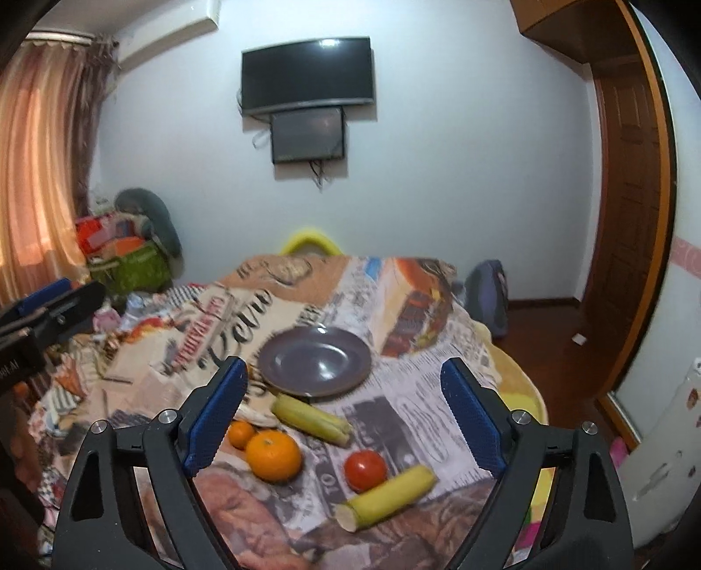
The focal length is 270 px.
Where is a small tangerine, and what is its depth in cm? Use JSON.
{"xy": [240, 434], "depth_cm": 28.8}
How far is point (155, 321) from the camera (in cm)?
49.5
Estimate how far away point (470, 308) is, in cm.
144.7
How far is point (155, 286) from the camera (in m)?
1.448
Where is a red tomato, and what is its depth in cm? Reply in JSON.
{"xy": [366, 470], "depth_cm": 23.6}
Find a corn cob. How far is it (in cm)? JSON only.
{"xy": [311, 418], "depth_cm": 31.4}
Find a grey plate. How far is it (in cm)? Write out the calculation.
Position in the image: (315, 361)
Opposite edges: (257, 367), (372, 359)
Size in the image = sqrt((372 - 257)**2 + (367 - 359)**2) = 115 px
True size ~ 19.3 cm
Distance = focal length * true size / size in the image = 270 * 19.3 / 115 = 45.3 cm
